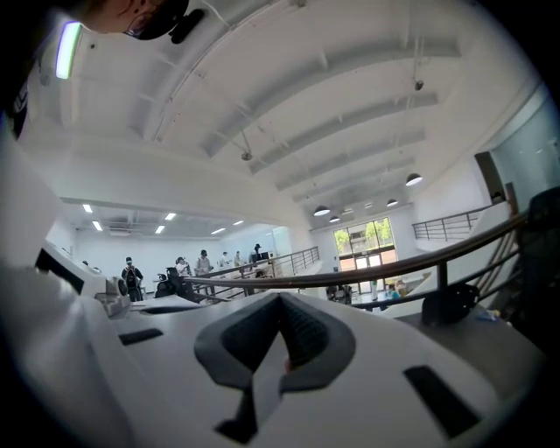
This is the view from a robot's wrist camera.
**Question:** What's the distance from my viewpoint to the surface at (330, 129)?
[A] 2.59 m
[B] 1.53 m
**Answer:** A

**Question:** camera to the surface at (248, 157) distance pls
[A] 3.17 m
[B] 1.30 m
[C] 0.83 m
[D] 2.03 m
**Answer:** D

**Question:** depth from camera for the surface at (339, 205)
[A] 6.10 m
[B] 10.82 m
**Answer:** A

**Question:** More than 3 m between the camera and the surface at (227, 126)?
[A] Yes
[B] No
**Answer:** B

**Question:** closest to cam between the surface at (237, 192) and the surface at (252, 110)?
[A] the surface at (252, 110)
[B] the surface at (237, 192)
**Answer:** A

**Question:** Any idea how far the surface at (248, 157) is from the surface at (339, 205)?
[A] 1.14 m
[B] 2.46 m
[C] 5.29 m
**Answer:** C

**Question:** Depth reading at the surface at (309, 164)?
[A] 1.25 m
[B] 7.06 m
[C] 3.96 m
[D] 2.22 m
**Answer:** C

